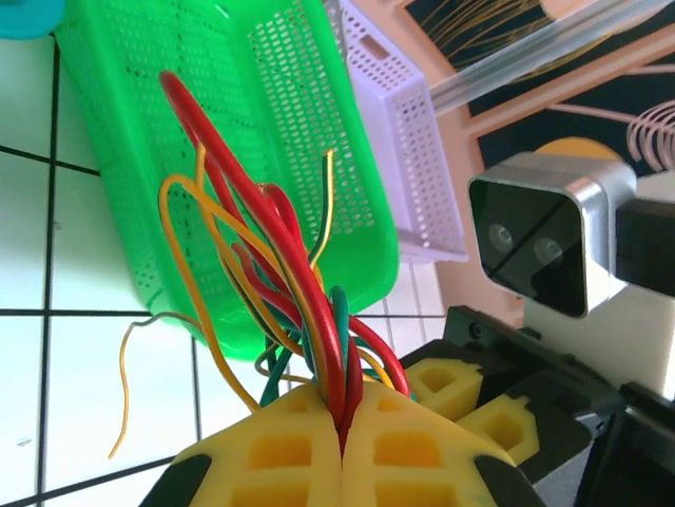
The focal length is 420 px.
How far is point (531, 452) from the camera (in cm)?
10.4
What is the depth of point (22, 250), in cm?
24.5
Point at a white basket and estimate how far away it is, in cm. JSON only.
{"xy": [390, 87], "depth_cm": 71.1}
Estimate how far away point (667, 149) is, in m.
0.605
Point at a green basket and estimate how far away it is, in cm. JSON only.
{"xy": [261, 63], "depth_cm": 44.9}
